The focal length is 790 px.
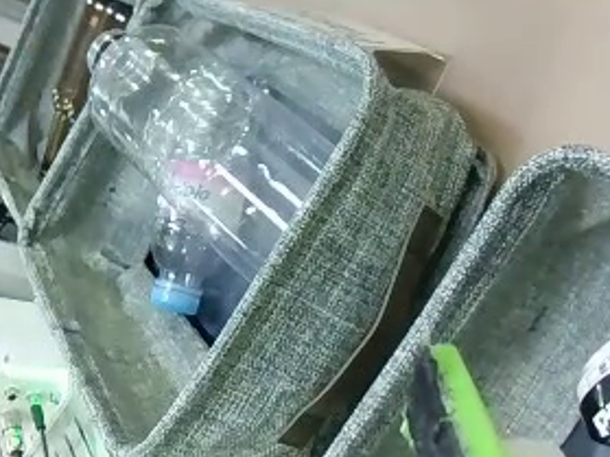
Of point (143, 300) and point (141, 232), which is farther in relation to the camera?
point (141, 232)

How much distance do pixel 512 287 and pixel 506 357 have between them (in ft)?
0.128

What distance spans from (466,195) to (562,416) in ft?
0.388

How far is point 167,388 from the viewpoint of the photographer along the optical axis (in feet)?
1.496

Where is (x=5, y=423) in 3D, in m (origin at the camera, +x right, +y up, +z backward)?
(-0.358, -0.244, -0.905)

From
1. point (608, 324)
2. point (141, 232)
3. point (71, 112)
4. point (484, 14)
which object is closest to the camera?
point (608, 324)

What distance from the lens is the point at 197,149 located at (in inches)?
21.30

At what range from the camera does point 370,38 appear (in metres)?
0.440

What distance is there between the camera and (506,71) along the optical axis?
0.399 metres

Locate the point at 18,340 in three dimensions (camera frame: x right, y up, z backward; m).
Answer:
(-0.337, -0.137, -0.897)

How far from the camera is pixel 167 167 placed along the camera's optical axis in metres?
0.537

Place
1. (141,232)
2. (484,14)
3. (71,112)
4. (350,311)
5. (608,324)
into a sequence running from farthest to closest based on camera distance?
(71,112) > (141,232) > (484,14) > (350,311) > (608,324)

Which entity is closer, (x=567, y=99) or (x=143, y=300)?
(x=567, y=99)

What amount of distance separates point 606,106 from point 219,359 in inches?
8.22

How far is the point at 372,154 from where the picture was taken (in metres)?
0.335

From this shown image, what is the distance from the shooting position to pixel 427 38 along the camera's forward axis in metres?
0.447

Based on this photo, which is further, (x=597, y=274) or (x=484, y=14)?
(x=484, y=14)

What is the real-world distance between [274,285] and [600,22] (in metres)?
0.199

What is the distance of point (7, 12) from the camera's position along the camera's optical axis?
246.8 cm

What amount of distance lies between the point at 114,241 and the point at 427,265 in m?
0.305

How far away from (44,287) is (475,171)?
286 millimetres

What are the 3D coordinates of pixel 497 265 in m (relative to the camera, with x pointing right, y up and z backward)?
(0.070, -0.014, -0.283)

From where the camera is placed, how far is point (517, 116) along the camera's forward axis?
38.7 cm
